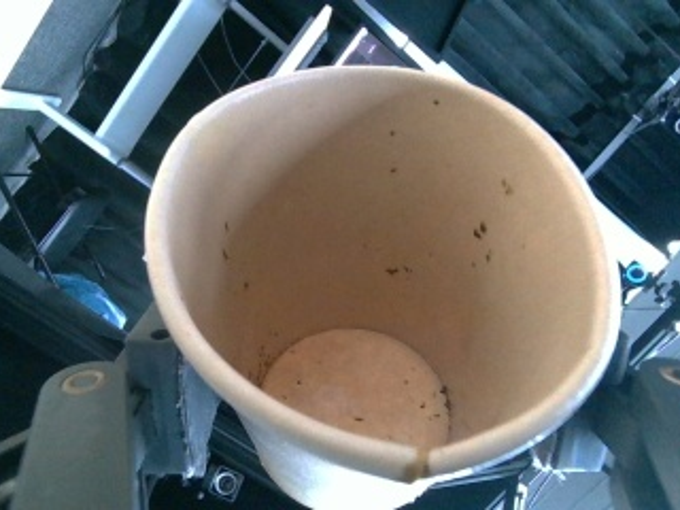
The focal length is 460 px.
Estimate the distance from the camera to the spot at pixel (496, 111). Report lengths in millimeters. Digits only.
82
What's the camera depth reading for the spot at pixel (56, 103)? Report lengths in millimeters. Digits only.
1875
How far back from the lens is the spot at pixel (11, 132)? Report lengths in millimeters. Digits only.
1697
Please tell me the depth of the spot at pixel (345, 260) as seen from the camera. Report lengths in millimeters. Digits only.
131
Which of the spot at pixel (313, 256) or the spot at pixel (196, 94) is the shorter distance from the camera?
spot at pixel (313, 256)
